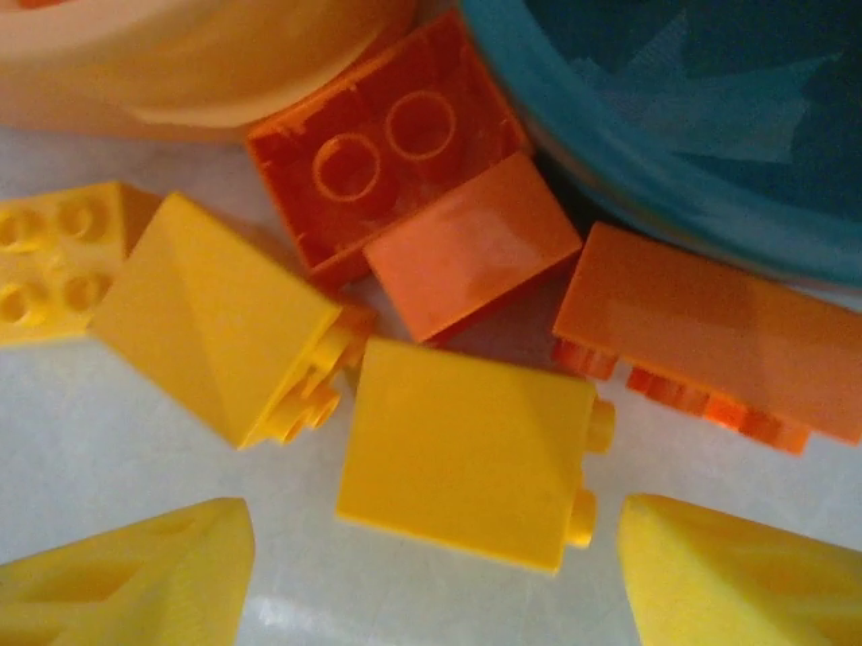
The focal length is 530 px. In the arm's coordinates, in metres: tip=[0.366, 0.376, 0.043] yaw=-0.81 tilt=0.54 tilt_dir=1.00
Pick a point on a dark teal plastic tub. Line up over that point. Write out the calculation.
Dark teal plastic tub: pixel (705, 117)
Spot straight below the gripper: (433, 524)
Offset right in the picture: about 0.055 m
Offset up in the picture: about 0.078 m
Picture right, in the arm's axes = (cos(yaw), sin(yaw)) = (cos(-0.81), sin(-0.81)) = (0.689, -0.724)
Picture up, in the arm's axes = (-sin(yaw), cos(yaw)) = (0.724, 0.689)
Move = offset right * picture right + offset up * picture up = 0.055 * (0.689, -0.724) + 0.078 * (0.724, 0.689) = (0.094, 0.014) m
New position = tip + move = (0.366, 0.376) + (0.094, 0.014) = (0.460, 0.390) m
Distance to move = sqrt(0.094^2 + 0.014^2) = 0.095 m
Lined up before the move (within 0.02 m)? 0.095 >= 0.02, so no
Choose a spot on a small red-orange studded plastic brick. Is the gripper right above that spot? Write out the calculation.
Small red-orange studded plastic brick: pixel (411, 124)
Spot straight below the gripper: (433, 524)
Offset right in the picture: about -0.003 m
Offset up in the picture: about 0.075 m
Picture right, in the arm's axes = (cos(yaw), sin(yaw)) = (cos(-0.81), sin(-0.81)) = (0.689, -0.724)
Picture up, in the arm's axes = (-sin(yaw), cos(yaw)) = (0.724, 0.689)
Move = offset right * picture right + offset up * picture up = -0.003 * (0.689, -0.724) + 0.075 * (0.724, 0.689) = (0.052, 0.054) m
New position = tip + move = (0.366, 0.376) + (0.052, 0.054) = (0.418, 0.430) m
Distance to move = sqrt(0.052^2 + 0.054^2) = 0.075 m
Lined up (within 0.02 m)? 0.075 >= 0.02, so no
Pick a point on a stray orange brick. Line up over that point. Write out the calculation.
Stray orange brick: pixel (499, 232)
Spot straight below the gripper: (433, 524)
Offset right in the picture: about 0.013 m
Offset up in the picture: about 0.050 m
Picture right, in the arm's axes = (cos(yaw), sin(yaw)) = (cos(-0.81), sin(-0.81)) = (0.689, -0.724)
Picture up, in the arm's axes = (-sin(yaw), cos(yaw)) = (0.724, 0.689)
Move = offset right * picture right + offset up * picture up = 0.013 * (0.689, -0.724) + 0.050 * (0.724, 0.689) = (0.045, 0.025) m
New position = tip + move = (0.366, 0.376) + (0.045, 0.025) = (0.411, 0.401) m
Distance to move = sqrt(0.045^2 + 0.025^2) = 0.051 m
Lined up before the move (within 0.02 m)? 0.051 >= 0.02, so no
